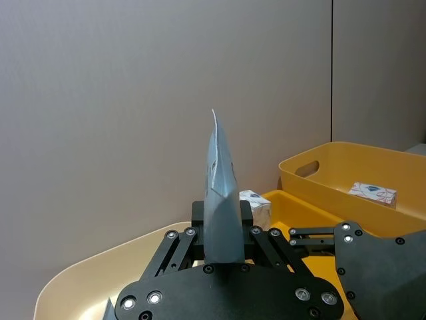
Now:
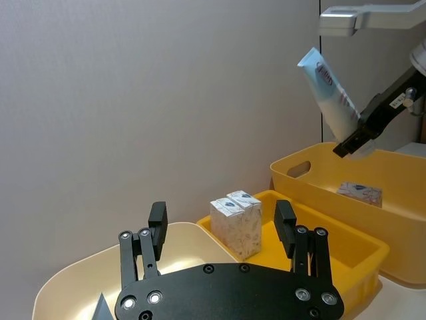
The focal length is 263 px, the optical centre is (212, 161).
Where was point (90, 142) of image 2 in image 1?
[97, 138]
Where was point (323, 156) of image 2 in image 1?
[332, 156]
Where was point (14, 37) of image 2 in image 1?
[20, 27]
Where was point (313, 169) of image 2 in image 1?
[322, 168]
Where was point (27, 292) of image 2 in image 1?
[30, 291]
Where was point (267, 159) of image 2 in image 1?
[276, 158]
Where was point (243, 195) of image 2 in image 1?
[251, 194]
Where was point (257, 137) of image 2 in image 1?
[266, 136]
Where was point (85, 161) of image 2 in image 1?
[91, 158]
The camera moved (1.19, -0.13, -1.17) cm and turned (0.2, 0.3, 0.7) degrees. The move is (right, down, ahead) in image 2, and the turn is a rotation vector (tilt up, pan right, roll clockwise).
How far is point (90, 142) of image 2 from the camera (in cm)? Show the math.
Same point in image 1: (97, 138)
Lens distortion: small
Without the rotation = (97, 138) rotated by (-0.2, -0.3, -0.7) degrees = (95, 140)
Parallax in x = 95 - 90 = 5 px, too small to triangulate
Depth by eye: about 37.3 cm
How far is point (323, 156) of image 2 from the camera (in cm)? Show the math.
Same point in image 1: (332, 156)
Lens distortion: small
Without the rotation = (332, 156) rotated by (-0.2, -0.3, -0.7) degrees = (330, 155)
Parallax in x = 330 - 323 = 7 px, too small to triangulate
Depth by eye: about 62.0 cm
